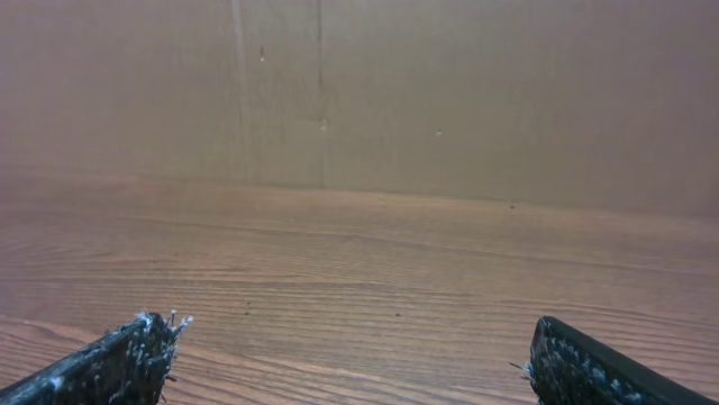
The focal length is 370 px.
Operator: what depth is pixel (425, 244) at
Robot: 0.487 meters
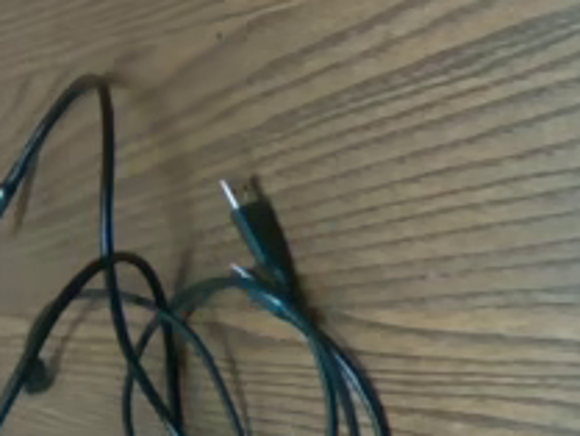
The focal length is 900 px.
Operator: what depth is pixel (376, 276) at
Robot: 0.343 meters
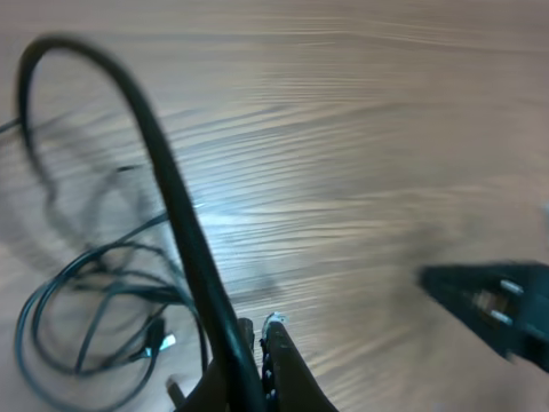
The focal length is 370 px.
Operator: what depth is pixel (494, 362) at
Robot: 0.482 meters
